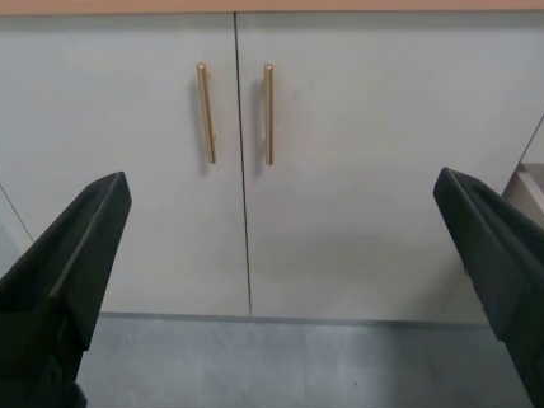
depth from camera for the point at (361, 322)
102.2 centimeters.
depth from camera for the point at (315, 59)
51.2 centimeters.
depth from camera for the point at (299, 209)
69.3 centimeters.
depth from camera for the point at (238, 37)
49.3 centimeters.
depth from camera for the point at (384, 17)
47.5 centimeters.
